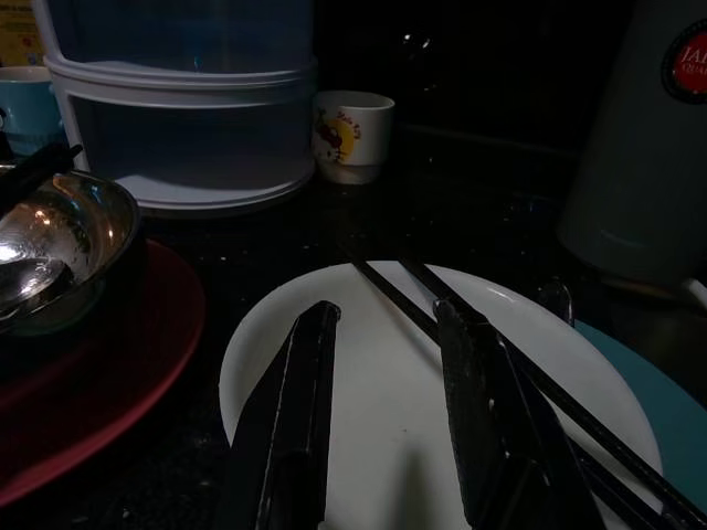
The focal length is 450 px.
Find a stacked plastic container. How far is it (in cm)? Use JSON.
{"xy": [182, 99], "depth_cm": 32.9}
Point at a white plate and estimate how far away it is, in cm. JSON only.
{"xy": [387, 399], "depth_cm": 20.3}
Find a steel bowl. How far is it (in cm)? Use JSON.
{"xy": [55, 248], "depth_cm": 23.5}
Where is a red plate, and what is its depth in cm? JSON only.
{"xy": [101, 387], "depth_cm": 19.6}
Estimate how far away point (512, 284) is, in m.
0.325
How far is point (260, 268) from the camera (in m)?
0.315
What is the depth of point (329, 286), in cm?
21.7
